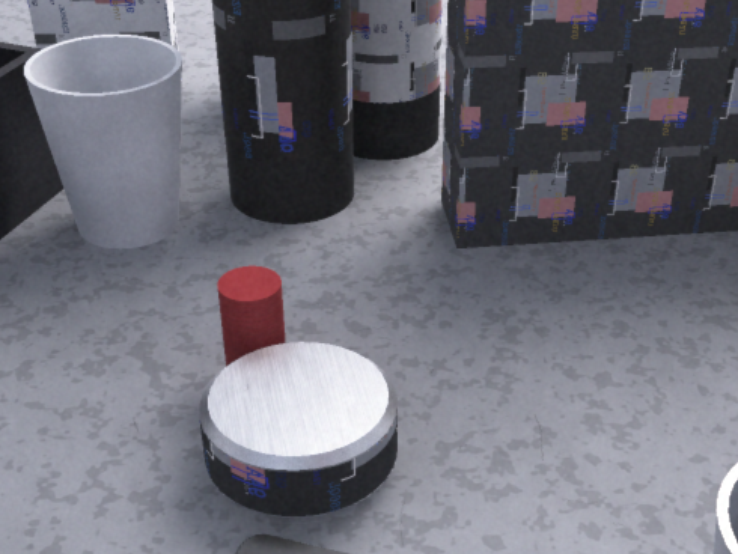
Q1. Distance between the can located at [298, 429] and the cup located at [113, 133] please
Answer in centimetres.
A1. Somewhere around 22.0 cm.

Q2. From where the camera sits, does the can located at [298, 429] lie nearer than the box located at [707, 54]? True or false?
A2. True

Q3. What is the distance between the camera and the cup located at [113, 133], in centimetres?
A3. Somewhere near 60.2 cm.

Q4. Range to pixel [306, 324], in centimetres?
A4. It's about 58.8 cm away.

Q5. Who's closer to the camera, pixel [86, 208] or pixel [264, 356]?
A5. Pixel [264, 356].

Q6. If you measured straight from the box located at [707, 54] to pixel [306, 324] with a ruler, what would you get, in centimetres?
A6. My estimate is 25.6 cm.

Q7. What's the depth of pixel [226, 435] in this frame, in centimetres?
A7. That's 46.3 cm.

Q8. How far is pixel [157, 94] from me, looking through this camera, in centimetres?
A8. Estimated at 60.3 cm.

